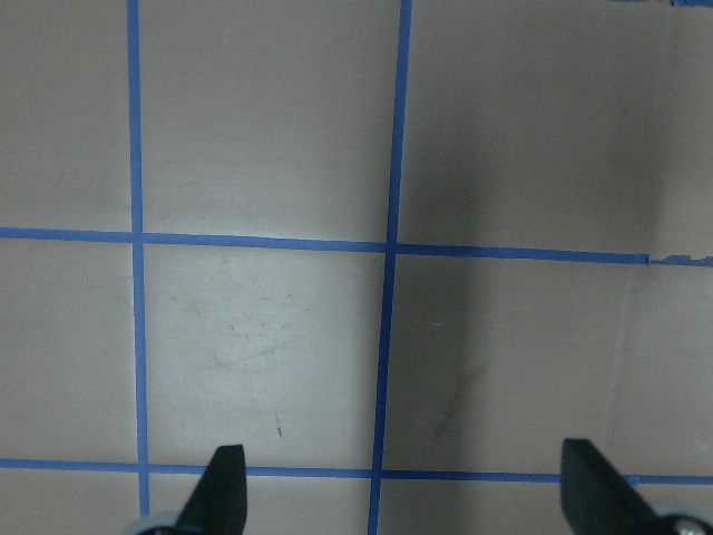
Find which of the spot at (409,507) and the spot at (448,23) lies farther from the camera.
The spot at (409,507)
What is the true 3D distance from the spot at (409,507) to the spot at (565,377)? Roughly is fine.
8 in
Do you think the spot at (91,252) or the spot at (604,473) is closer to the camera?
The spot at (604,473)
